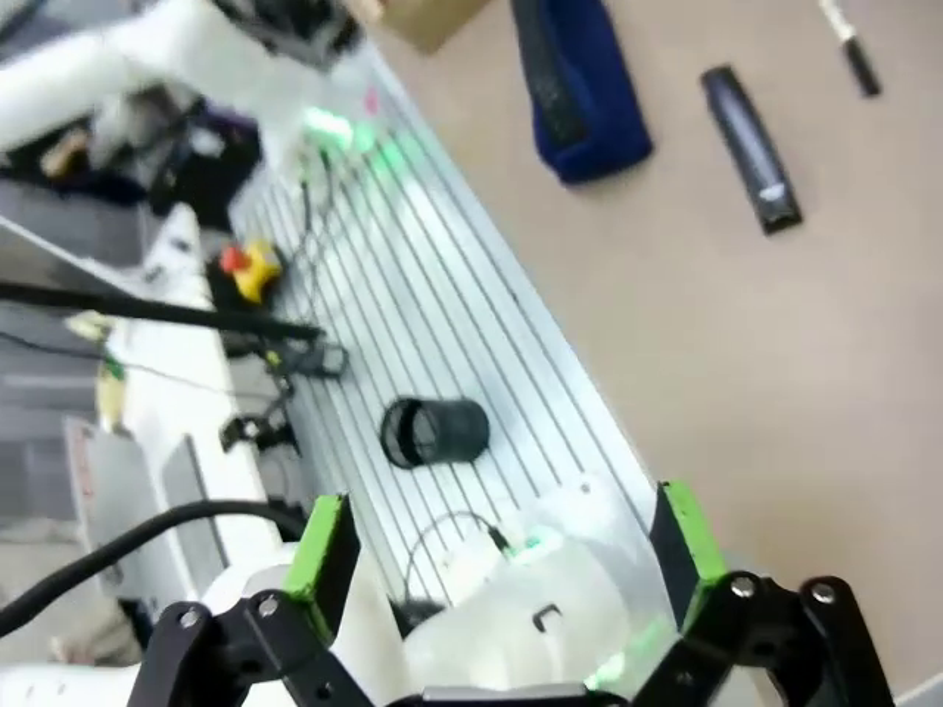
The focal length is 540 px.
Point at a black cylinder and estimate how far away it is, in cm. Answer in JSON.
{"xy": [432, 429], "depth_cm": 56.6}
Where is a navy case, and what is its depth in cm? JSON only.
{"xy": [581, 81], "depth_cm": 33.7}
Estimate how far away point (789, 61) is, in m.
0.32
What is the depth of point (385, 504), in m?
0.71
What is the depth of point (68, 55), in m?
0.45
